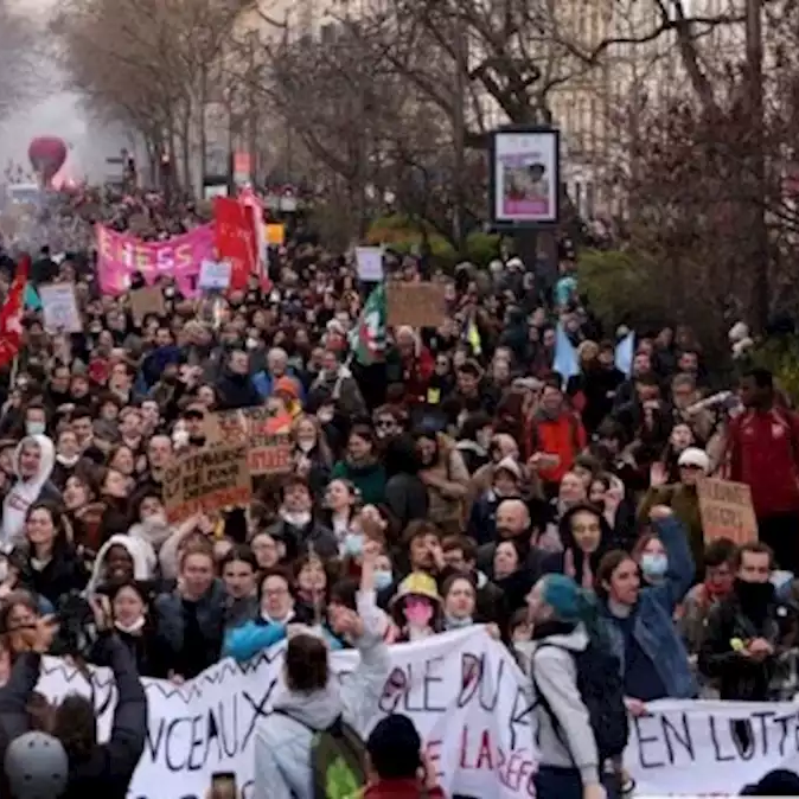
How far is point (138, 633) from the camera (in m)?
11.672
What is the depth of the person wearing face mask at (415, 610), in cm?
1169.5
